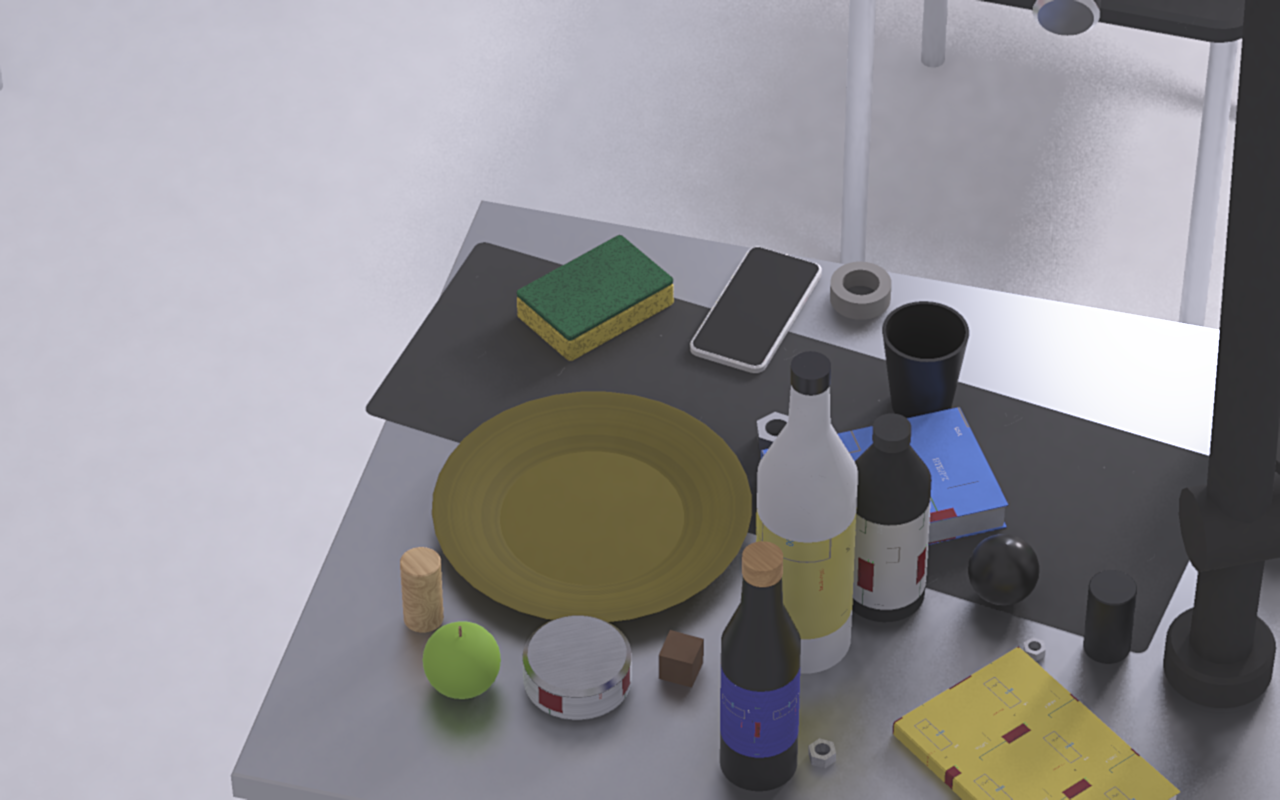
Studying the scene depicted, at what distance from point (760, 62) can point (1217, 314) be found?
2.146 ft

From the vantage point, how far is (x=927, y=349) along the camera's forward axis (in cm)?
356.2

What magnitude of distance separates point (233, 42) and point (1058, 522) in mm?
1848

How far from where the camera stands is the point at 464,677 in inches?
130.21

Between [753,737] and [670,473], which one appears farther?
[670,473]

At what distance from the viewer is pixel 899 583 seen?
3367 millimetres

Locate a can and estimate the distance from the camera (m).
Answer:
(577,667), 3.319 m

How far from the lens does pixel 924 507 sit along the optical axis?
3325 mm

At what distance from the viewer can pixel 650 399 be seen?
3.55 m

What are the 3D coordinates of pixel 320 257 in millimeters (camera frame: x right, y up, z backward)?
(-356, 159, -4782)

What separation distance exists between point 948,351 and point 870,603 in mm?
271

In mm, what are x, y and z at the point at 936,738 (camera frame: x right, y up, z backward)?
(228, -260, -3294)

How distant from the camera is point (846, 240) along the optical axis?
15.448 feet

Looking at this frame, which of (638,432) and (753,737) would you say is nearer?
(753,737)

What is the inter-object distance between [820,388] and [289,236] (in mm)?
1726

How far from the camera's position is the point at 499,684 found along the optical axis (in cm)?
335.4

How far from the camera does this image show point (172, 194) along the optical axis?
4858mm

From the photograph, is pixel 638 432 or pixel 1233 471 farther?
pixel 638 432
